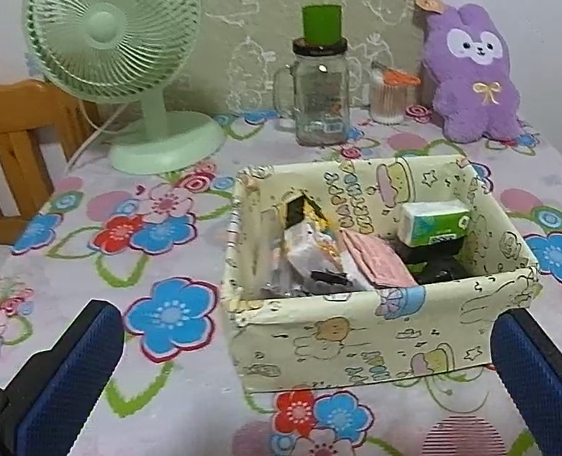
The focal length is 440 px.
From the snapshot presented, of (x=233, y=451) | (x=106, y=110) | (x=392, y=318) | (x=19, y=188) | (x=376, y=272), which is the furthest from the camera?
(x=19, y=188)

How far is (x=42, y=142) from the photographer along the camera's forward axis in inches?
28.80

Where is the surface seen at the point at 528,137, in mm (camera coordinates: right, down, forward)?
(371, -128, 581)

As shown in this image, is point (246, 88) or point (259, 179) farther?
point (246, 88)

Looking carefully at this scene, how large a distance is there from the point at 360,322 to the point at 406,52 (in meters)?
0.549

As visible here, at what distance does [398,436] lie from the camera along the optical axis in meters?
0.264

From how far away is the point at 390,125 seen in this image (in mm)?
636

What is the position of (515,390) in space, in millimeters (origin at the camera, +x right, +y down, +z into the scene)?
(57, 42, 94)

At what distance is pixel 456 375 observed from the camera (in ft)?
0.969

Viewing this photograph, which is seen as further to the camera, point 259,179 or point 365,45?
point 365,45

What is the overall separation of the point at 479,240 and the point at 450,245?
28 mm

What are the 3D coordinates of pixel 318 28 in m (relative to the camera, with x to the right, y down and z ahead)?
(0.045, -0.247, 0.510)

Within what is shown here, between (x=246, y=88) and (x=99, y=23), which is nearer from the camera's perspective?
(x=99, y=23)

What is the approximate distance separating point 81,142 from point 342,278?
58.0 cm

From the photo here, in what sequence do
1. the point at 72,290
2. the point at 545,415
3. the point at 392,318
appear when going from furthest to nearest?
the point at 72,290, the point at 392,318, the point at 545,415

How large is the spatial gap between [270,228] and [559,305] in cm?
26.7

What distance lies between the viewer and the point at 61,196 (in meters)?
0.537

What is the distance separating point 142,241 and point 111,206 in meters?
0.089

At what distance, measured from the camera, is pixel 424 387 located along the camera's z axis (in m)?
0.292

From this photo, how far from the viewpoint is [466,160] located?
0.348 meters

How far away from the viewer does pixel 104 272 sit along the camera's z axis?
0.416 metres

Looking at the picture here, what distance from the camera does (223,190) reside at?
52.4cm

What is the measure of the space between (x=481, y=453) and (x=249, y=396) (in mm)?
165
